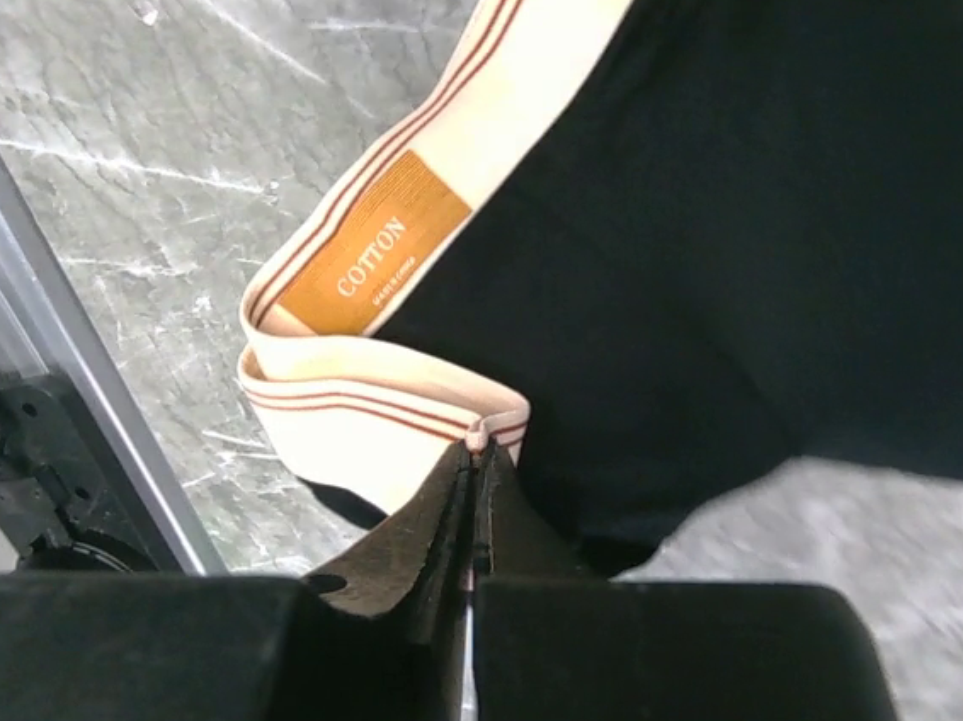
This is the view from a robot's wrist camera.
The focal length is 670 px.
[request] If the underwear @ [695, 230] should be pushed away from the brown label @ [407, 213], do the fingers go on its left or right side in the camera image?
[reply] left
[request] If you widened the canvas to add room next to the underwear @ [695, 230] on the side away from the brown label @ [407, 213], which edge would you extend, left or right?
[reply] right
